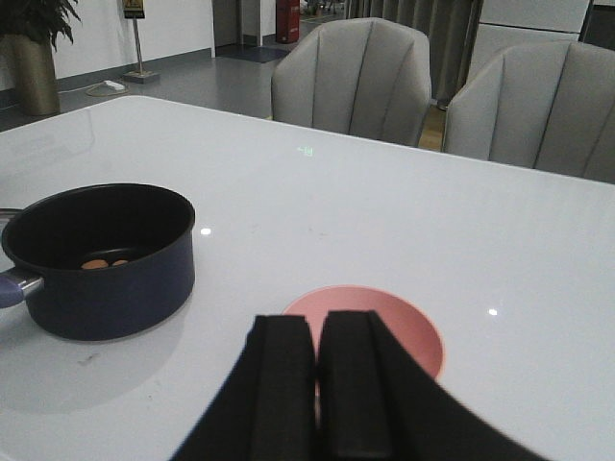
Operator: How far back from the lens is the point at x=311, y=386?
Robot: ~8.6 cm.
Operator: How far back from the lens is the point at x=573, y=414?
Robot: ~39.2 cm.
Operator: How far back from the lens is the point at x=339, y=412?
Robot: ~8.0 cm.
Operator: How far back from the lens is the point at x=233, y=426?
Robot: ~7.2 cm.
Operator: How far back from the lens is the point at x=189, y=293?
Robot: ~50.0 cm.
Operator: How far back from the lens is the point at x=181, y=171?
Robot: ~78.8 cm.
